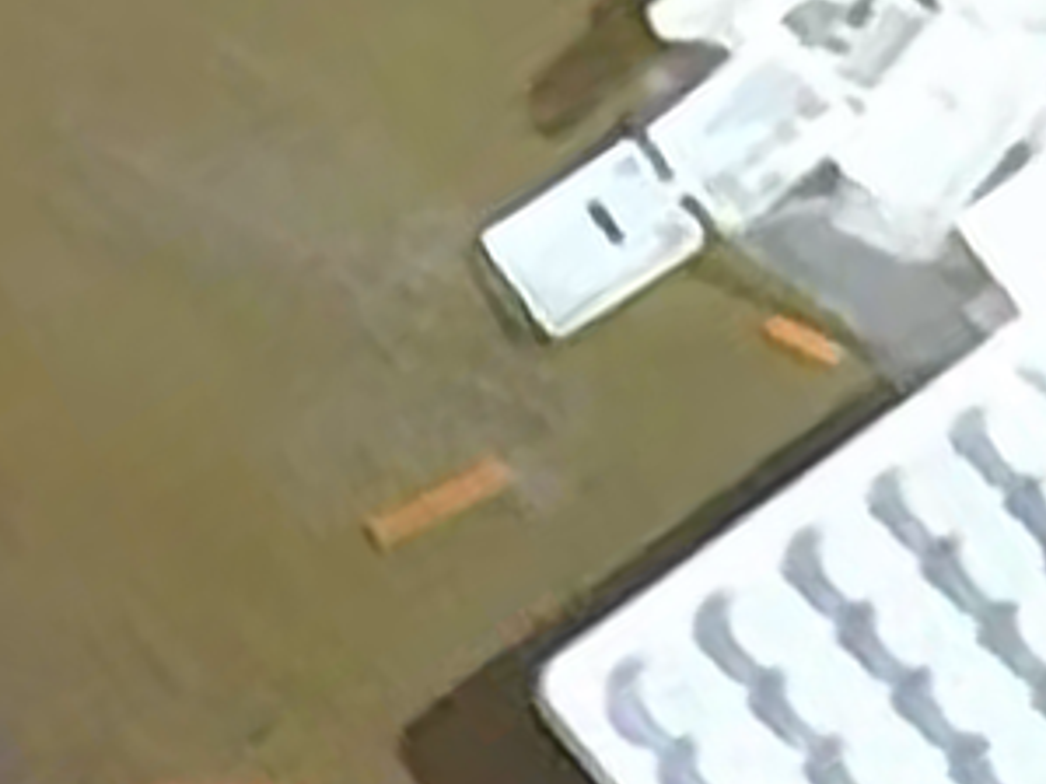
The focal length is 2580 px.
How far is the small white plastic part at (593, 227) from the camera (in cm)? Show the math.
Edges: (506, 300), (676, 184)
Actual span ≈ 3.0 cm
Span in the image = √((676 − 506)² + (300 − 184)²) = 206 px
Depth = focal length × actual span / span in the image = 2580 × 3.0 / 206 = 37.6 cm
